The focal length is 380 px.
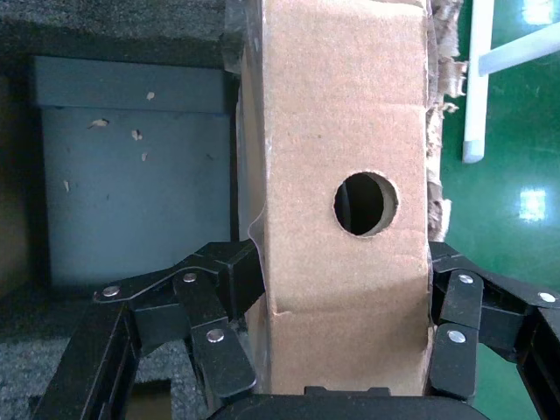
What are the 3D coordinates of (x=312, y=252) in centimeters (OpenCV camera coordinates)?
(1.0, 1.3, 11.7)

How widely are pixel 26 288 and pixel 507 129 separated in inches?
48.25

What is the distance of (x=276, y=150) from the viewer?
0.372ft

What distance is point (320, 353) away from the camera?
0.395 ft

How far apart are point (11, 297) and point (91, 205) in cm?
10.5

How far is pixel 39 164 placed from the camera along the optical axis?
35.4 centimetres

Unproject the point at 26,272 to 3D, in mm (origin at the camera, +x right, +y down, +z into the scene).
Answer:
(-234, 58, 367)

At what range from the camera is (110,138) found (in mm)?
358

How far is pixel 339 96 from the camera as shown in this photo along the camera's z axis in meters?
0.11

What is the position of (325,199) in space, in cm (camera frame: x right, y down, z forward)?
(1.4, -0.3, 11.6)

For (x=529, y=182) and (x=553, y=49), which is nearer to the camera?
(x=553, y=49)

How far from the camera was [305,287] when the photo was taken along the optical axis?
0.386 feet

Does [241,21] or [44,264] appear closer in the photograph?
[241,21]

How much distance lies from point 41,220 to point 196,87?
7.34 inches

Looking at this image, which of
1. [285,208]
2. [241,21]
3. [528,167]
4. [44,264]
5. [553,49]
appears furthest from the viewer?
[528,167]

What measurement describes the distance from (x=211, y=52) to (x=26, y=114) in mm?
178

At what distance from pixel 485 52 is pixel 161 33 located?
3.532 feet

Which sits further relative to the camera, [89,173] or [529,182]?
[529,182]

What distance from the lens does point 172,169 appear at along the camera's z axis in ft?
1.22

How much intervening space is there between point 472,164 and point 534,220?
0.30 meters

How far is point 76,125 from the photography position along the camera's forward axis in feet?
1.15

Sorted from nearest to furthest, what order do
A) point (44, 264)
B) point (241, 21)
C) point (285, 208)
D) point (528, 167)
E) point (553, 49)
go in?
point (285, 208)
point (241, 21)
point (44, 264)
point (553, 49)
point (528, 167)

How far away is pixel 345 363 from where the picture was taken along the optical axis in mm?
121
